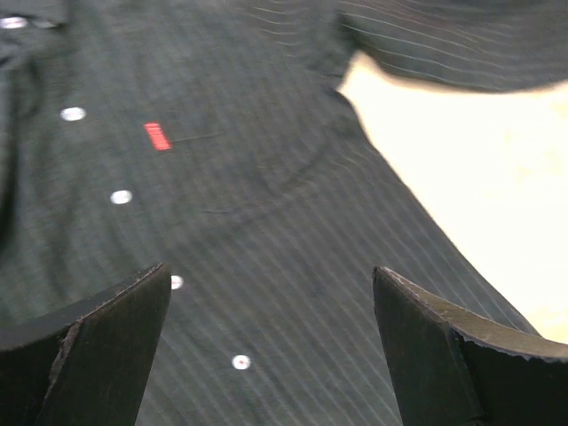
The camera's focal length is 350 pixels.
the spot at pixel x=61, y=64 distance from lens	0.289 m
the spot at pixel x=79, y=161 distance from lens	0.291 m
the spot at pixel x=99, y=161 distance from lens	0.293 m
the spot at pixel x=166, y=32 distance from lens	0.313 m
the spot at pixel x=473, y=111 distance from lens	0.354 m
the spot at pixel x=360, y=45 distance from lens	0.338 m
